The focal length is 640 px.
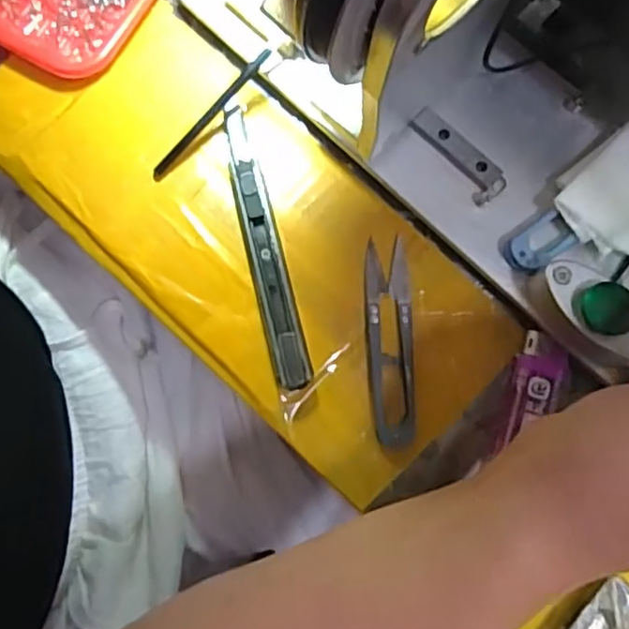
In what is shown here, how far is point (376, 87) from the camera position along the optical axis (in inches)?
9.21

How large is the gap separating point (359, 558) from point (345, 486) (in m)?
0.06

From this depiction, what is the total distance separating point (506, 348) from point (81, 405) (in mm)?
254

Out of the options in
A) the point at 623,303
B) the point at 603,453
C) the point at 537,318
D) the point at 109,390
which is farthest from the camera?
the point at 109,390

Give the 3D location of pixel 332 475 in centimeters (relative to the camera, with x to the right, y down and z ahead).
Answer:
(0.7, 7.8, 33.2)

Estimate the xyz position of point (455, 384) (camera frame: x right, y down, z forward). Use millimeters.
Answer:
(69, 33, 333)

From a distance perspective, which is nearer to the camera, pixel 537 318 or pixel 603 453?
pixel 603 453

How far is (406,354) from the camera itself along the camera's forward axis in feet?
1.10

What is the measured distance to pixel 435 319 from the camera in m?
0.34

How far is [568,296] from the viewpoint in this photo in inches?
11.88

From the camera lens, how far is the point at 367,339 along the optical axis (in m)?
0.34

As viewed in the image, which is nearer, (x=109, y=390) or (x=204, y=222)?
(x=204, y=222)

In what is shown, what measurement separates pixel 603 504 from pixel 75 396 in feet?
0.98

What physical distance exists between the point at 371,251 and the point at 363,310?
3.1cm

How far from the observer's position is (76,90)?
13.76 inches

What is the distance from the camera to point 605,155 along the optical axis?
319 mm

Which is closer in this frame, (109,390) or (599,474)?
(599,474)

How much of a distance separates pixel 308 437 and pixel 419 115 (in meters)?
0.17

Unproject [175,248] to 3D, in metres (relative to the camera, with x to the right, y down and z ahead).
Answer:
(-0.076, -0.036, 0.339)

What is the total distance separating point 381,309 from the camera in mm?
336

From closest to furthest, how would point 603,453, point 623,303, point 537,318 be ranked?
point 603,453, point 623,303, point 537,318

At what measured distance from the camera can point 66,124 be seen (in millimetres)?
344

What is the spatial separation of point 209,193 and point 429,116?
4.90 inches
